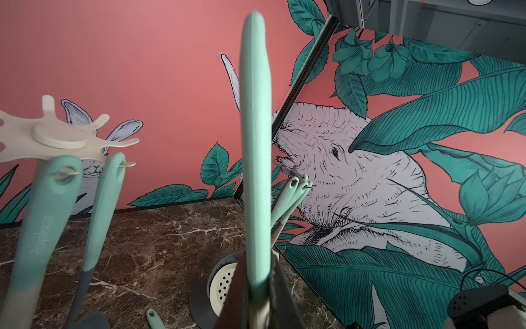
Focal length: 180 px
distance, fingertips to the free rack at 59,136 (centimeters): 14.8
